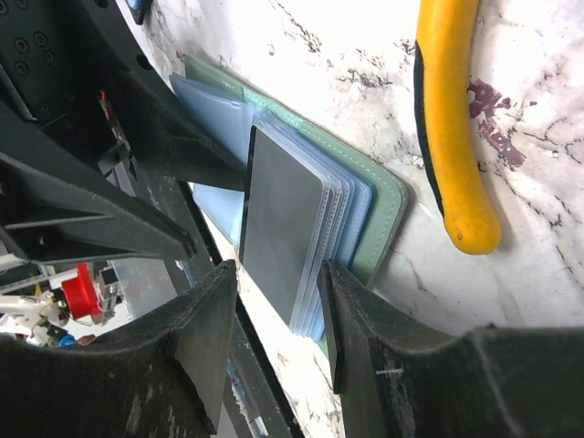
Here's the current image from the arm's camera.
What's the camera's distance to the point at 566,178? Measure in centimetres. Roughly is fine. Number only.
8
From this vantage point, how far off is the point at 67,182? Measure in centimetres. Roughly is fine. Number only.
14
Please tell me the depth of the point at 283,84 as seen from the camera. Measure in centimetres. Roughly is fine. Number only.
16
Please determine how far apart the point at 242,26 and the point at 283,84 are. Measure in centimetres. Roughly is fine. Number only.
4
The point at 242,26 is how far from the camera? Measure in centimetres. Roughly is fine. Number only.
17
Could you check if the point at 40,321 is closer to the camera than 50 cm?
nope
